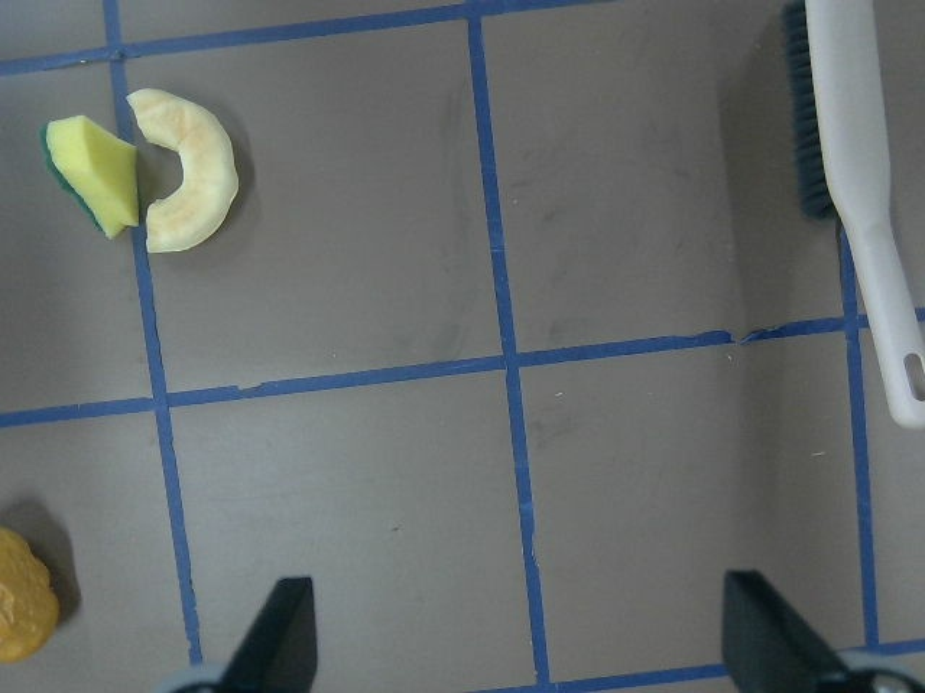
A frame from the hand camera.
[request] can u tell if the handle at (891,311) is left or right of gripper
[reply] That's right.
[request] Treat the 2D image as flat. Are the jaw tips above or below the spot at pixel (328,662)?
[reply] In the 2D image, the jaw tips are above the spot at pixel (328,662).
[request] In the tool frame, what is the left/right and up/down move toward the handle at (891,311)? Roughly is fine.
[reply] It's 24cm right and 6cm up.
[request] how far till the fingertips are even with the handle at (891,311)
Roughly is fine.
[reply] Approximately 24cm.
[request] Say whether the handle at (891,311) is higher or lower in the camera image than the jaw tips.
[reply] In the camera image, the handle at (891,311) appears higher than the jaw tips.
